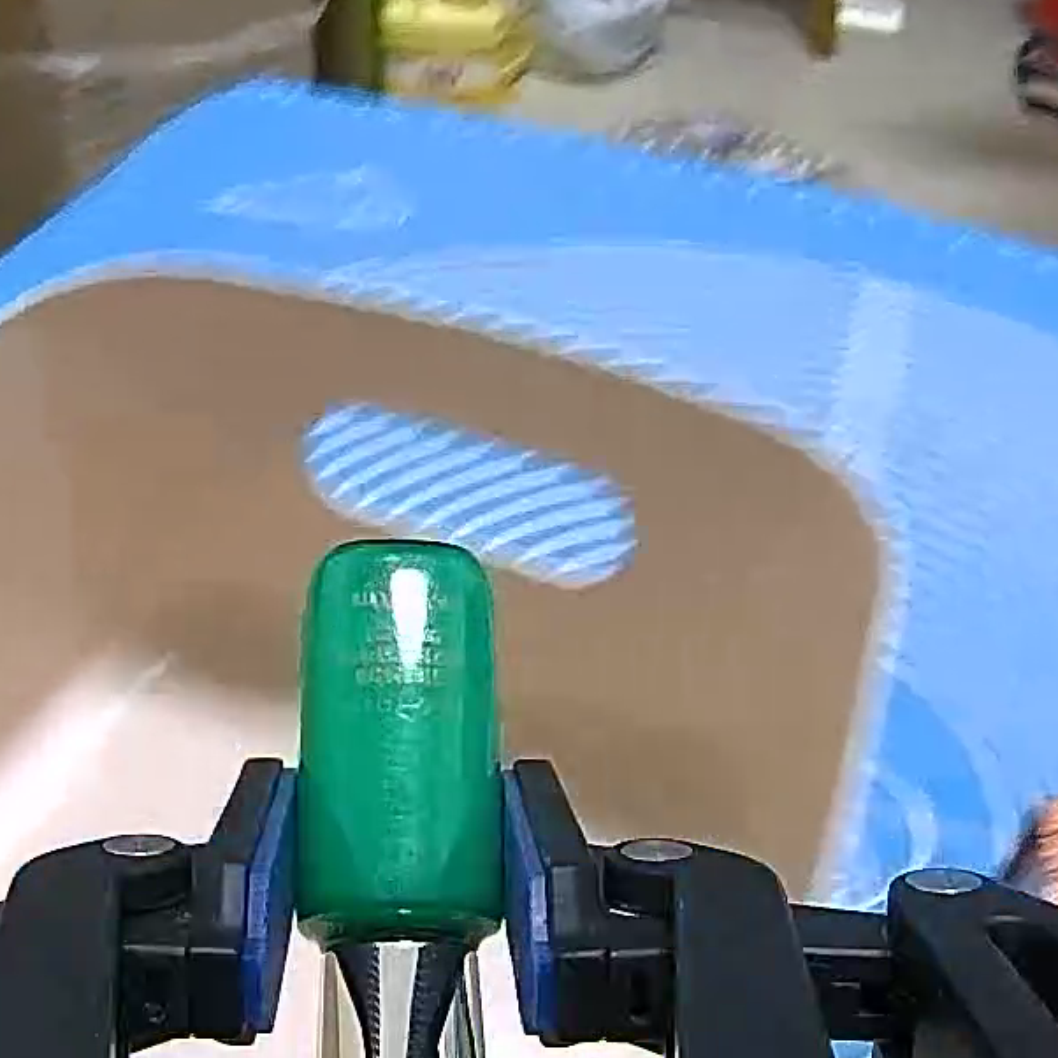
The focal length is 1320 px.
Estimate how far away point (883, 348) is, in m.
0.48
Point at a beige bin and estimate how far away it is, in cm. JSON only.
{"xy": [14, 621], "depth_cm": 31.8}
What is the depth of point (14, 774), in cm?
32.4
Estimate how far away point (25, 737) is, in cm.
32.9
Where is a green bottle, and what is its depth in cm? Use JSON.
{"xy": [394, 802], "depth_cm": 12.3}
